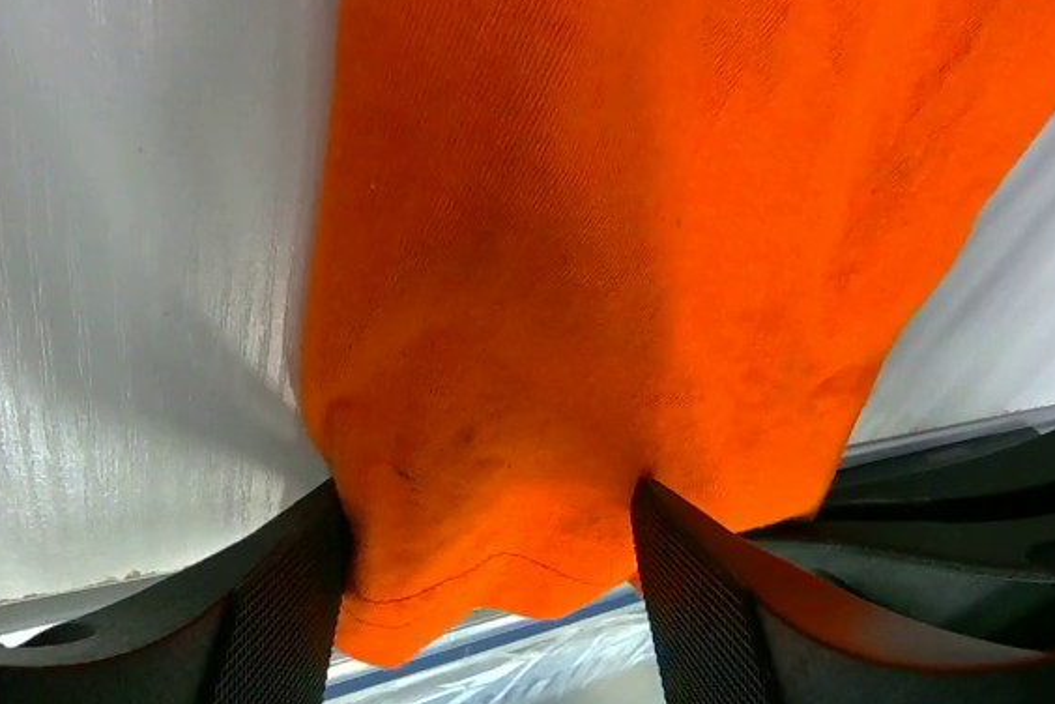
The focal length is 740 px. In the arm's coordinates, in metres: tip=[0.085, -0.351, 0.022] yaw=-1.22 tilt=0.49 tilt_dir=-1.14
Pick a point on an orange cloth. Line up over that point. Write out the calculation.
Orange cloth: at (646, 206)
Where the gripper would land: (488, 502)
Error right in the picture ≈ 0.031 m
Error up in the picture ≈ 0.057 m
Picture right, in the arm's axes = (cos(yaw), sin(yaw)) = (cos(-1.22), sin(-1.22)) = (0.344, -0.939)
Picture up, in the arm's axes = (-sin(yaw), cos(yaw)) = (0.939, 0.344)
Move = error right × picture right + error up × picture up = 0.031 × (0.344, -0.939) + 0.057 × (0.939, 0.344) = (0.064, -0.010) m
New position = tip + move = (0.085, -0.351) + (0.064, -0.010) = (0.149, -0.361) m
Length of the move = √(0.064² + (-0.010)²) = 0.065 m
Lined up before moving (within 0.02 m)? 0.065 ≥ 0.02, so no
